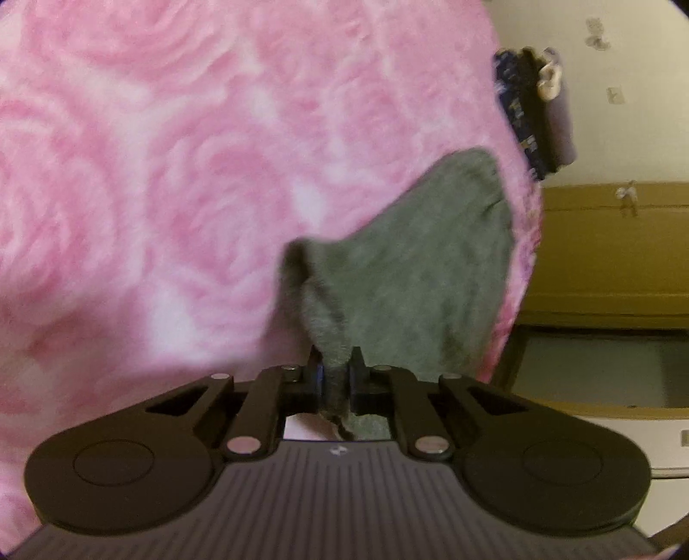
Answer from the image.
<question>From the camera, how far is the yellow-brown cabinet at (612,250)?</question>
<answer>126.1 centimetres</answer>
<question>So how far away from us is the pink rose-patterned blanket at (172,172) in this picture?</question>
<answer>13.5 centimetres</answer>
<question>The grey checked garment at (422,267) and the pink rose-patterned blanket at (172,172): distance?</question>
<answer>19.8 centimetres</answer>
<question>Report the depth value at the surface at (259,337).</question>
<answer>16.7 centimetres</answer>
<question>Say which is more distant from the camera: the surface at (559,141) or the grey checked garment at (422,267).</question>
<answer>the surface at (559,141)</answer>
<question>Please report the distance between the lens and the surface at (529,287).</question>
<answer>170.1 centimetres</answer>
